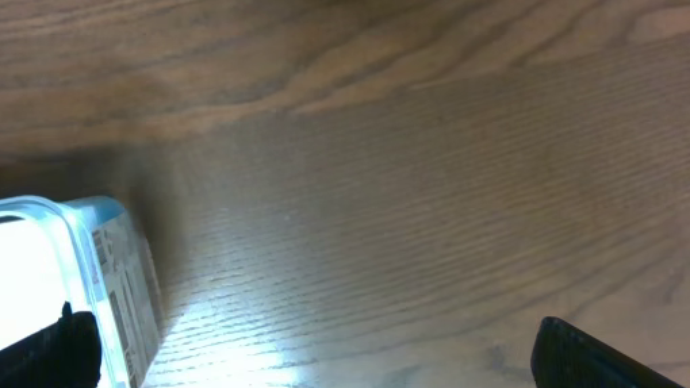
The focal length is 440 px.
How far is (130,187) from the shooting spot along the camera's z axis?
0.264 metres

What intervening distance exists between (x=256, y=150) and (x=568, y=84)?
20.5 cm

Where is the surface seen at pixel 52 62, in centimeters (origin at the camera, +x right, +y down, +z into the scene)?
(-17.6, -7.9, 25.0)

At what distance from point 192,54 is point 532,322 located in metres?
0.283

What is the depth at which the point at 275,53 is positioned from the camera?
26.6 cm

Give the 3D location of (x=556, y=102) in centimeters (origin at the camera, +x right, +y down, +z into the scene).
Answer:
(13.6, -6.0, 29.1)

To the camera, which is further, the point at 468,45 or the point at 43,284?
the point at 468,45

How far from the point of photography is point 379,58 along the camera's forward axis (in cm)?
27.4

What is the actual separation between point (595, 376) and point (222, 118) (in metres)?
0.236

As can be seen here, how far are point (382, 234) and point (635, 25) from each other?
0.211m

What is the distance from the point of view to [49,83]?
0.251 meters

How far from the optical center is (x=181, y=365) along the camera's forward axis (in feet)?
0.921

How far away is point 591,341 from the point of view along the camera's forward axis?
0.083 m

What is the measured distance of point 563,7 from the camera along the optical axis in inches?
11.22

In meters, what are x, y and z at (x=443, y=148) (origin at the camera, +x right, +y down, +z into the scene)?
(0.062, -0.029, 0.286)

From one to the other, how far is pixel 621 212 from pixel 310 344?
226 millimetres

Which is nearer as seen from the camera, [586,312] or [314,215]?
[314,215]

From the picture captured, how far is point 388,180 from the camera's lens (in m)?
0.284

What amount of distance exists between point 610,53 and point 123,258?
0.323m

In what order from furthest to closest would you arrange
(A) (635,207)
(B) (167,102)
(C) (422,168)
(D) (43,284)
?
(A) (635,207) → (C) (422,168) → (B) (167,102) → (D) (43,284)

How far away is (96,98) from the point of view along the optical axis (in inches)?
10.06

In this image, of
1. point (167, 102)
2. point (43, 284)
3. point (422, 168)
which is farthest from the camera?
point (422, 168)

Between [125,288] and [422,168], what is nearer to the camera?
[125,288]
